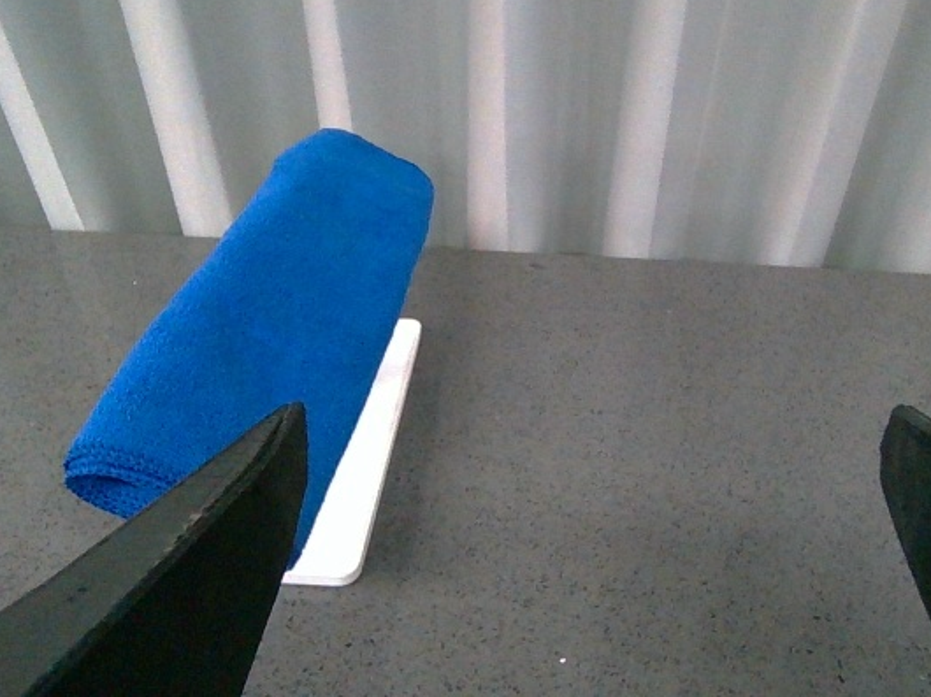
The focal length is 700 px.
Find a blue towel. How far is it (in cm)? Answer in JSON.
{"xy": [288, 311], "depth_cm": 35.5}
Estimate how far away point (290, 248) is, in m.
0.382
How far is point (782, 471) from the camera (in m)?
0.466
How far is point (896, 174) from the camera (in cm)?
67.5
